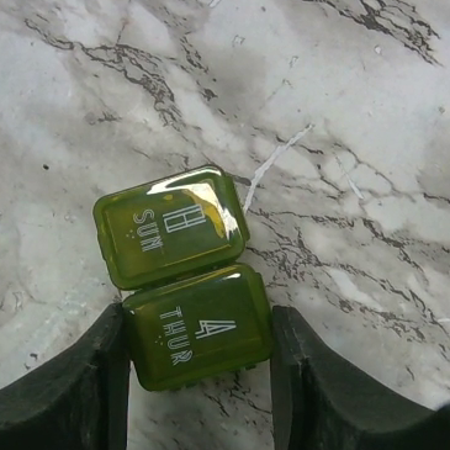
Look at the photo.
the little green pill box seen at column 180, row 225 width (inches): 1.1
the little green pill box seen at column 180, row 225 real-world length (inches): 1.6
the little green pill box seen at column 180, row 225 z distance from camera (inches): 5.4
